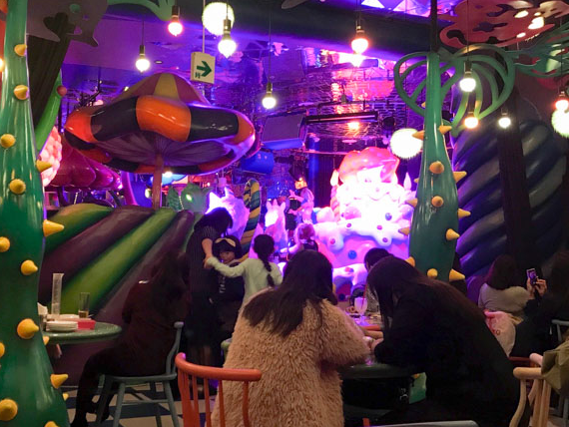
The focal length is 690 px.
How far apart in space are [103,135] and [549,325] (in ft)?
15.1

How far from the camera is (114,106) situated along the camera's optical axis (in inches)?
277

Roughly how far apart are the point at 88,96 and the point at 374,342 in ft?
32.8

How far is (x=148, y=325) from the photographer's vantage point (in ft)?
15.4

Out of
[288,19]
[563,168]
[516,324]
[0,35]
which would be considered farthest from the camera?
[563,168]

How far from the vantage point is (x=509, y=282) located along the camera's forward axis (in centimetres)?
598

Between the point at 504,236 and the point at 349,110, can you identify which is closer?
the point at 504,236

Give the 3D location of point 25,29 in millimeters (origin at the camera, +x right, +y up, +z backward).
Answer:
(-1394, 992, -3628)

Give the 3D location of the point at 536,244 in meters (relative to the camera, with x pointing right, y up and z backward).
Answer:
(3.16, -0.40, -8.93)

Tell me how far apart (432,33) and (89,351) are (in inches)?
164

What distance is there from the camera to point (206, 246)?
6515 millimetres

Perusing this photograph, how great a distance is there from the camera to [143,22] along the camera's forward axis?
731cm

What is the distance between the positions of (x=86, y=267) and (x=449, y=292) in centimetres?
409

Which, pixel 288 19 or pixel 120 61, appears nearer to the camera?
pixel 288 19

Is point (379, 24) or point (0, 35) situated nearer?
point (0, 35)

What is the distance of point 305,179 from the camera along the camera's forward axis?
62.1 feet

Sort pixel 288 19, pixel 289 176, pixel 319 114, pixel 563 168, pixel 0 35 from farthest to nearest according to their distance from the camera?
pixel 289 176 → pixel 319 114 → pixel 563 168 → pixel 288 19 → pixel 0 35

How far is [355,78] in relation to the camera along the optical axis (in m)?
11.5

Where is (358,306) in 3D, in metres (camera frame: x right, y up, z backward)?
(0.56, -0.71, -5.27)

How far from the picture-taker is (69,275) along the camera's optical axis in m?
6.27

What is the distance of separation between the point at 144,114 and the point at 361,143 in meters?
9.91

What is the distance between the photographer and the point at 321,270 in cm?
318

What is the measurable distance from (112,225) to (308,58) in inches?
209
